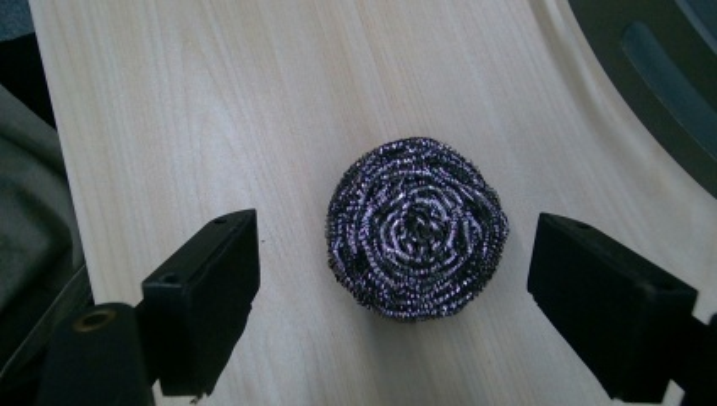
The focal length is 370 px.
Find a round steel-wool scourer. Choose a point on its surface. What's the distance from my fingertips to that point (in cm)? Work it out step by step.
Where the fingertips would meet: pixel (386, 224), depth ≈ 11.2 cm
Round steel-wool scourer: pixel (416, 222), depth ≈ 11.1 cm
Forward = object depth - fingertip depth = 11.1 - 11.2 = -0.1 cm
Right of the fingertips ≈ 0.9 cm
Down from the fingertips ≈ -0.1 cm
Straight-line distance = √(forward² + right² + down²) = √((-0.1)² + 0.9² + (-0.1)²) = 0.9 cm
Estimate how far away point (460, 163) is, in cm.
11.5
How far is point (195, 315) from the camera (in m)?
0.066
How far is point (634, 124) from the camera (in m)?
0.147
